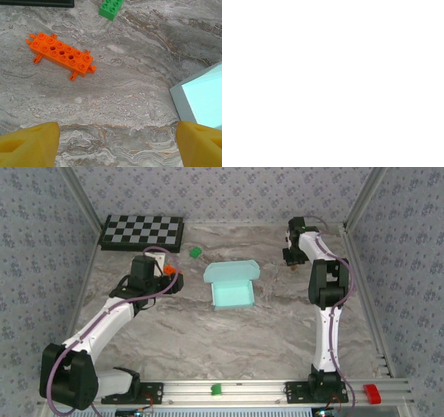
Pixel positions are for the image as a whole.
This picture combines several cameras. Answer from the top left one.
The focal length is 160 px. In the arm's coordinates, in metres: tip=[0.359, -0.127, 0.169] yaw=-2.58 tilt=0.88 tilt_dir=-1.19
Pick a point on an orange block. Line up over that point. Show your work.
Orange block: pixel (61, 54)
Where the gripper would land: (96, 136)
Error right in the picture ≈ -0.064 m
Error up in the picture ≈ 0.123 m
Picture right, in the arm's axes = (cos(yaw), sin(yaw)) = (cos(-2.58), sin(-2.58)) = (-0.846, -0.533)
Picture up, in the arm's axes = (-sin(yaw), cos(yaw)) = (0.533, -0.846)
Move = error right × picture right + error up × picture up = -0.064 × (-0.846, -0.533) + 0.123 × (0.533, -0.846) = (0.120, -0.070) m
New position = tip + move = (0.359, -0.127) + (0.120, -0.070) = (0.479, -0.197) m
Distance to move = √(0.120² + (-0.070)²) = 0.139 m
Lined up to begin with (within 0.02 m)? 0.139 ≥ 0.02, so no
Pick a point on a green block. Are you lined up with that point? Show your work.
Green block: pixel (111, 6)
Where the gripper would land: (96, 136)
Error right in the picture ≈ 0.016 m
Error up in the picture ≈ 0.231 m
Picture right, in the arm's axes = (cos(yaw), sin(yaw)) = (cos(-2.58), sin(-2.58)) = (-0.846, -0.533)
Picture up, in the arm's axes = (-sin(yaw), cos(yaw)) = (0.533, -0.846)
Move = error right × picture right + error up × picture up = 0.016 × (-0.846, -0.533) + 0.231 × (0.533, -0.846) = (0.110, -0.204) m
New position = tip + move = (0.359, -0.127) + (0.110, -0.204) = (0.469, -0.331) m
Distance to move = √(0.110² + (-0.204)²) = 0.232 m
Lined up (within 0.02 m)? 0.232 ≥ 0.02, so no
